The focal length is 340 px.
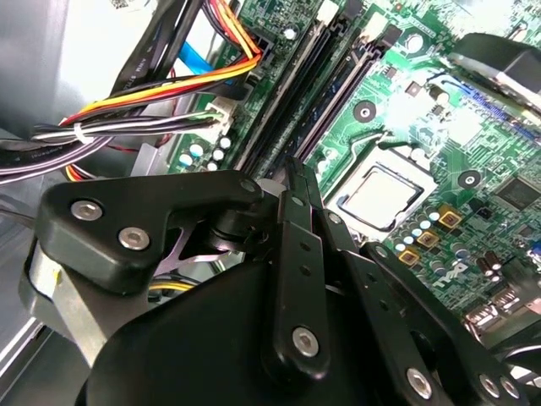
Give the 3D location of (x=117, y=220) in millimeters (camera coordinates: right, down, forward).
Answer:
(-34, 4, 75)

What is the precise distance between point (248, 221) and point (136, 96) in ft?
0.227

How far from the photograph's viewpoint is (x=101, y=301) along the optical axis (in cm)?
6.8

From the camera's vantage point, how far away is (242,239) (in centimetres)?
11.4

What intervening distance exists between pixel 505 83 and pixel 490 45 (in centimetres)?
1.9

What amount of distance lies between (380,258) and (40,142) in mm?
146

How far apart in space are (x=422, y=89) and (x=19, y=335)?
8.40 inches

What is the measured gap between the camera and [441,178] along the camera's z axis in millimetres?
196

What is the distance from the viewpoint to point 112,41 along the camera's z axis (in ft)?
0.625

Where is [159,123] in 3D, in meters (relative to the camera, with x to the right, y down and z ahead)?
(-0.048, -0.034, 0.146)

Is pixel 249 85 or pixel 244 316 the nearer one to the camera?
pixel 244 316

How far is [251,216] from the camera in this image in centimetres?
11.2

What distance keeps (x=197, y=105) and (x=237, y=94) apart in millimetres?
45

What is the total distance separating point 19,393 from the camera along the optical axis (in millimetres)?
197

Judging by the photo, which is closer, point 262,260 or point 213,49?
point 262,260

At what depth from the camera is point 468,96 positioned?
6.52 inches

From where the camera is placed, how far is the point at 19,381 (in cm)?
19.9

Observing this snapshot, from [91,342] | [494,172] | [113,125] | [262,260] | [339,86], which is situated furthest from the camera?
[494,172]

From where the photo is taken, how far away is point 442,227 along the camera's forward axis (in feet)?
0.696

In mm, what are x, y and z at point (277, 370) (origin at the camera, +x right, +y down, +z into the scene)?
(1, 30, 59)

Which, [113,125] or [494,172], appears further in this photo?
[494,172]

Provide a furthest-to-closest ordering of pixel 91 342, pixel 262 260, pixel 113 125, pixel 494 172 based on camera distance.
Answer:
pixel 494 172 > pixel 113 125 > pixel 262 260 > pixel 91 342

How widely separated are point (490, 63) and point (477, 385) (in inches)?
3.78
